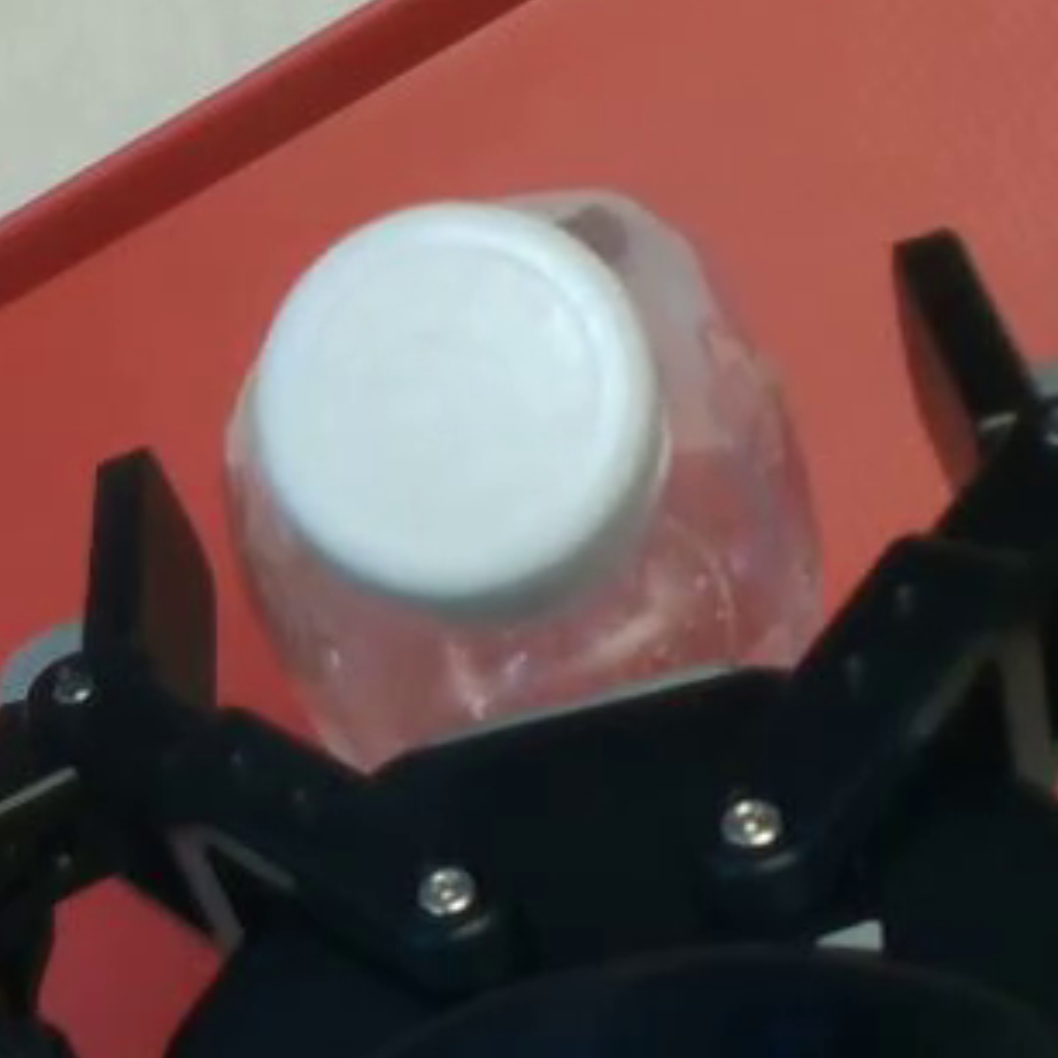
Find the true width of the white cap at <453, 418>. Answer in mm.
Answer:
Around 33 millimeters, I'd say.
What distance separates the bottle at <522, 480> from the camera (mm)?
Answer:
About 164 millimeters.
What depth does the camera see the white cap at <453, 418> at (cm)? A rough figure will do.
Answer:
Somewhere near 17 centimeters.
